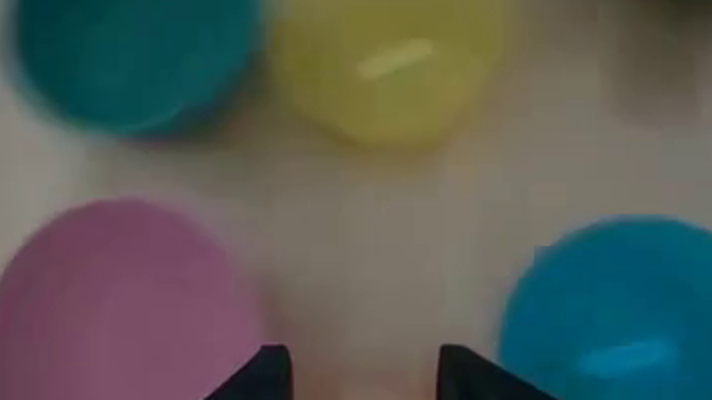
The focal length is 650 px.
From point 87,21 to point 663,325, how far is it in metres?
0.357

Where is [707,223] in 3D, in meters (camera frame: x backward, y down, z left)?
(-0.328, 0.012, -0.172)

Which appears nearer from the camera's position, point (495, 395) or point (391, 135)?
point (495, 395)

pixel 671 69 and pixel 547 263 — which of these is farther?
pixel 671 69

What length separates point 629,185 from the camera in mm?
339

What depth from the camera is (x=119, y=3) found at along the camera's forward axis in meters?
0.394

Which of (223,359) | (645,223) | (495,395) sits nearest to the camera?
(495,395)

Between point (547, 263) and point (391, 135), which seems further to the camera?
point (391, 135)

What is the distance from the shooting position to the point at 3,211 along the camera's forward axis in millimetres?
405

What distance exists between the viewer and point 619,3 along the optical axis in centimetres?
36.4

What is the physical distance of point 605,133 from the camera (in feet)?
1.140

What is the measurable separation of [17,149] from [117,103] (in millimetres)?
96

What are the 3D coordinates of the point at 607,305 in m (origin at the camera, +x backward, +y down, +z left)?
(-0.323, 0.052, -0.123)

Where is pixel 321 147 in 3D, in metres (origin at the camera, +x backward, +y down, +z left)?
(-0.375, -0.029, 0.021)

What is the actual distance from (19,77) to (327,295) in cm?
20.1

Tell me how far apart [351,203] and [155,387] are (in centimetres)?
14.8

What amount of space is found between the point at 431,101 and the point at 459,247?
82 millimetres

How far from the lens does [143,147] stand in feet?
1.302

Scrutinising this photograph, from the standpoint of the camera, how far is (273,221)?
0.369 meters

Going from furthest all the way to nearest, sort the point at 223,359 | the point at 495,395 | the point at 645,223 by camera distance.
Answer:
1. the point at 223,359
2. the point at 645,223
3. the point at 495,395

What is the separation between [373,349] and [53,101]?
0.710ft

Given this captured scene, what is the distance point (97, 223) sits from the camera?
31.8 centimetres

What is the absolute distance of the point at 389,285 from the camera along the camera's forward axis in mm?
348
